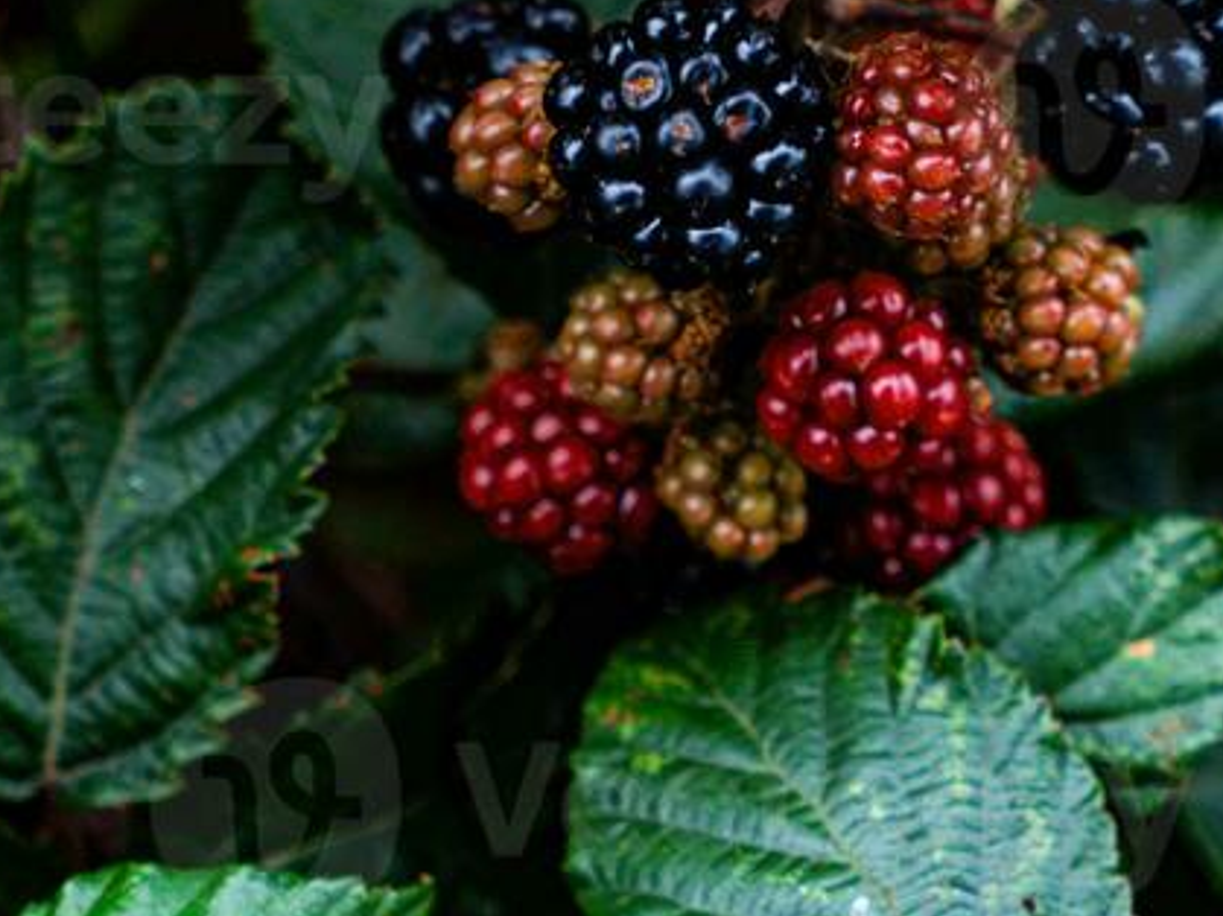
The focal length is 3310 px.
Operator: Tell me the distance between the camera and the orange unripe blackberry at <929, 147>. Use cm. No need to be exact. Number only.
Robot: 23
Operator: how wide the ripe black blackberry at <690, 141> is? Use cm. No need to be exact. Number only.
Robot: 2
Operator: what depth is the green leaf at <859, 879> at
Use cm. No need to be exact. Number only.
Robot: 25
